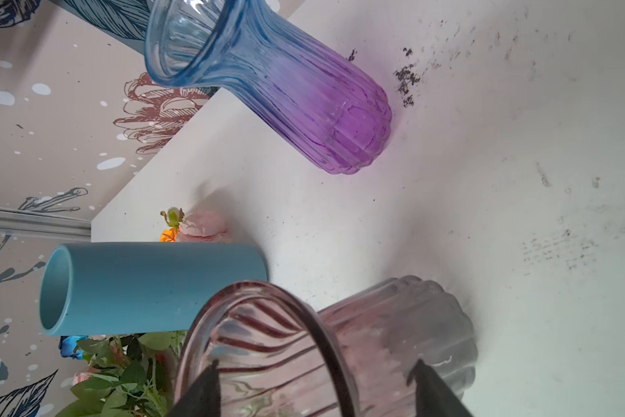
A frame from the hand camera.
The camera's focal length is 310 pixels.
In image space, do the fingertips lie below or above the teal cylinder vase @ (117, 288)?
Below.

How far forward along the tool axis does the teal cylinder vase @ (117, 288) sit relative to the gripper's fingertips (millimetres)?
About 145 mm.

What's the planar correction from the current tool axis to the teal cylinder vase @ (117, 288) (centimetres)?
17 cm to the left; 9 cm down.

